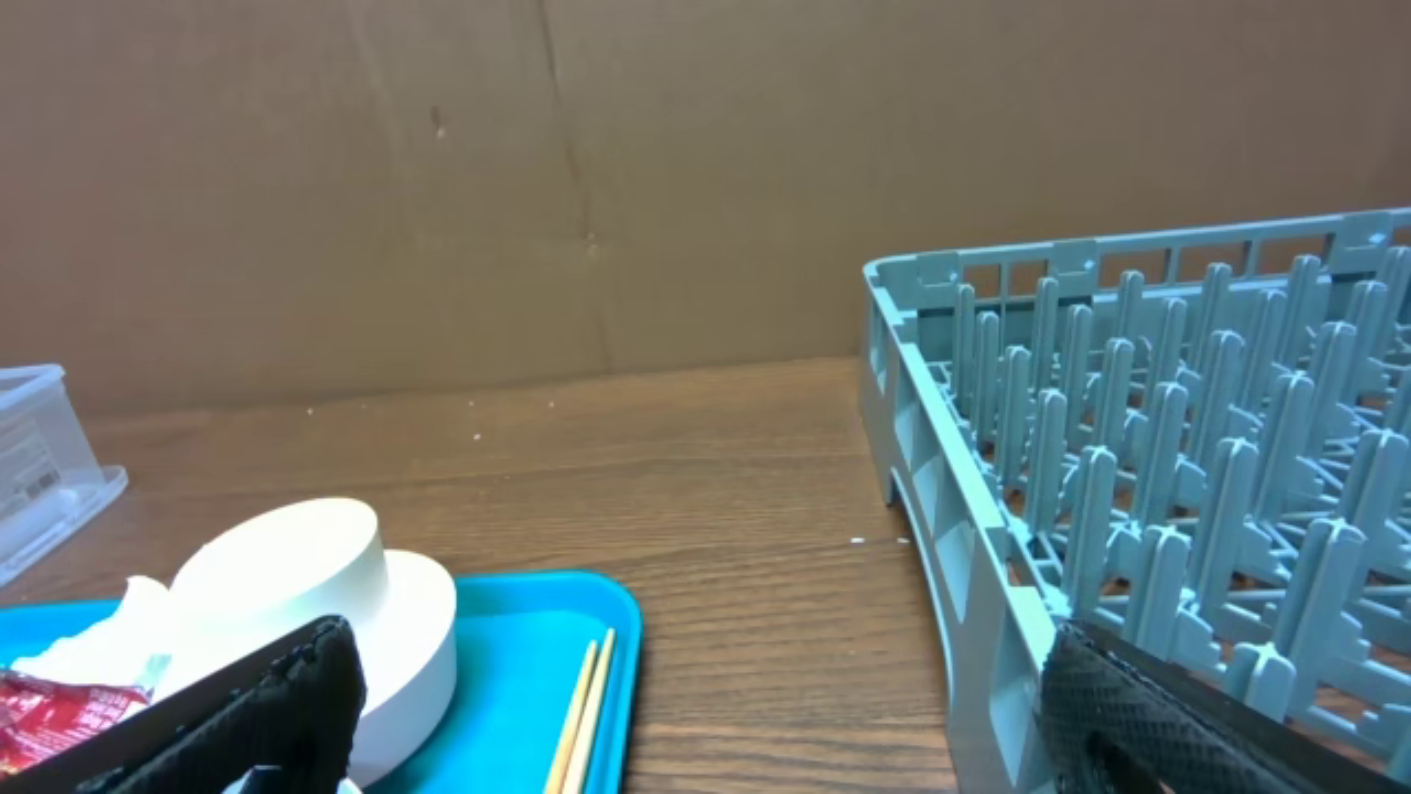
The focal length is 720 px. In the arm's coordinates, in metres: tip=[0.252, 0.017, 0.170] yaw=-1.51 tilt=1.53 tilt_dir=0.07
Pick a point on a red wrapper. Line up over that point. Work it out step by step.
Red wrapper: pixel (56, 715)
Going straight down, the gripper lands: below the image
Error right in the image: about -0.308 m
Error up in the image: about 0.146 m
Image right, in the arm's axes = (cos(yaw), sin(yaw)) = (cos(-1.51), sin(-1.51)) = (0.061, -0.998)
Image up, in the arm's axes = (-sin(yaw), cos(yaw)) = (0.998, 0.061)
Move = error right * image right + error up * image up = -0.308 * (0.061, -0.998) + 0.146 * (0.998, 0.061) = (0.127, 0.316) m
Goal = tip + move = (0.252, 0.017) + (0.127, 0.316) = (0.379, 0.333) m
Length of the move = sqrt(0.127^2 + 0.316^2) = 0.341 m
Lined up before moving (within 0.02 m)? 0.341 >= 0.02, so no
